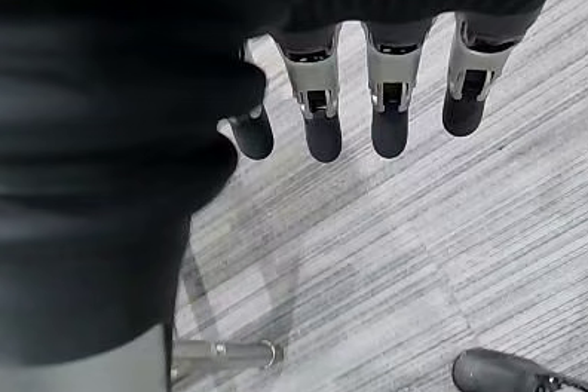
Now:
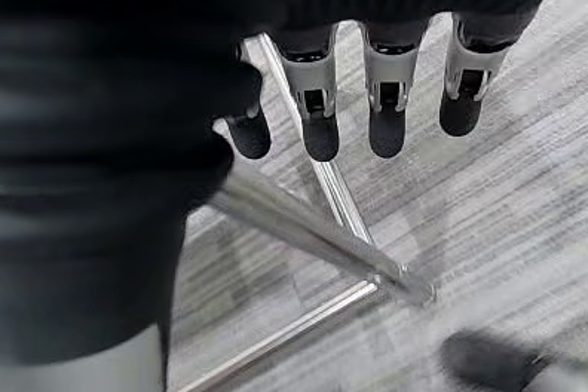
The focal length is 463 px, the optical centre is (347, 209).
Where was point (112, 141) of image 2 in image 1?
on the gripper
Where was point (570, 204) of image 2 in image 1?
[403, 267]
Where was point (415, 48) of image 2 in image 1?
on the gripper
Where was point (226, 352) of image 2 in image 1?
out of view
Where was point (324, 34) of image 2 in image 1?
on the gripper
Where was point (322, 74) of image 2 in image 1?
on the gripper
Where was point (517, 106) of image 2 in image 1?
[364, 165]
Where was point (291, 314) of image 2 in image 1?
hidden
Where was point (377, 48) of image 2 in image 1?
on the gripper
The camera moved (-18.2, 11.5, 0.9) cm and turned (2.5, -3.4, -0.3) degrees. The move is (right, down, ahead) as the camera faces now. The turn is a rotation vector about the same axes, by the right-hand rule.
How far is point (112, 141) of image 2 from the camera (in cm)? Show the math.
Match in image 1: it moves with the camera, so can't triangulate
Depth by eye ≈ 5.5 cm
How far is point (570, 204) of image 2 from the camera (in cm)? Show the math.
Match in image 1: (403, 267)
Lens distortion: small
With the camera's turn undone = (403, 267) rotated by (-2.5, 3.4, 0.3) degrees = (431, 289)
Shift in x = 431 - 570 = -139 px
Pixels from centre = 431 - 347 = 84 px
Depth = (focal length · move right - pixels from centre · move ahead) / shift = (463 · (-18.2) - 84 · 0.9) / (-139) = (-8426.6 - 75.6) / (-139) = -8502.2 / (-139) = 61.2 cm
